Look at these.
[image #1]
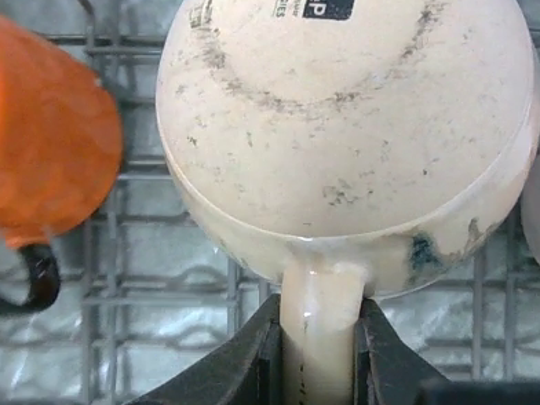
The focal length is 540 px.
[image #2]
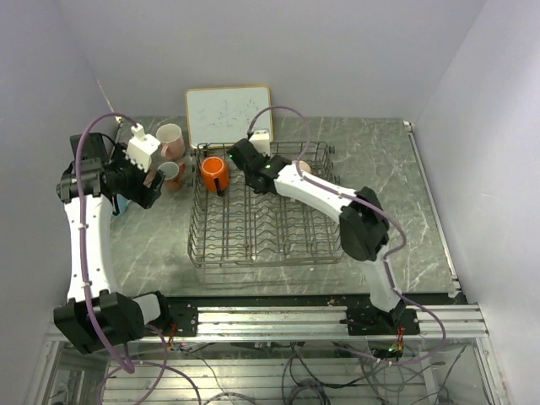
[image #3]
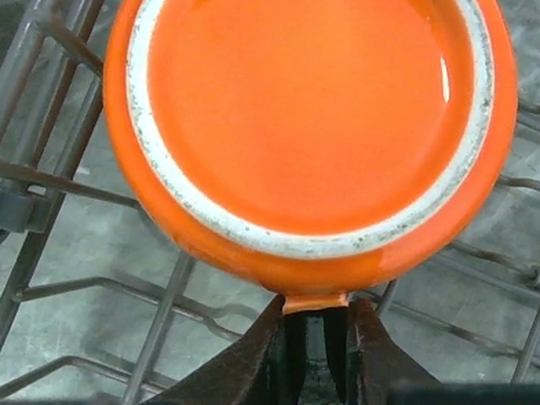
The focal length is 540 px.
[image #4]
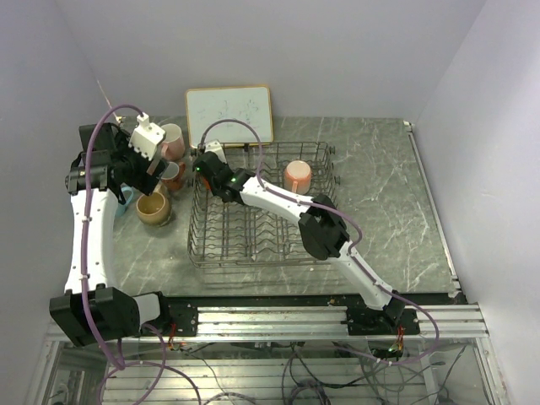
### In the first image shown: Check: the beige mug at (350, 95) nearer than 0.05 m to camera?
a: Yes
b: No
b

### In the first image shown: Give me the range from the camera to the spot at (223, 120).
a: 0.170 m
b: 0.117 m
b

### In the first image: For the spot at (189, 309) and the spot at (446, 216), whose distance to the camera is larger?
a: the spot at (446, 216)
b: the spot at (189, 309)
b

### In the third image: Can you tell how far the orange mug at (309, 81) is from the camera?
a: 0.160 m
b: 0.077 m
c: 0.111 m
c

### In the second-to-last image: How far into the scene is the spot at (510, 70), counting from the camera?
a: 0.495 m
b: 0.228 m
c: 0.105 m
c

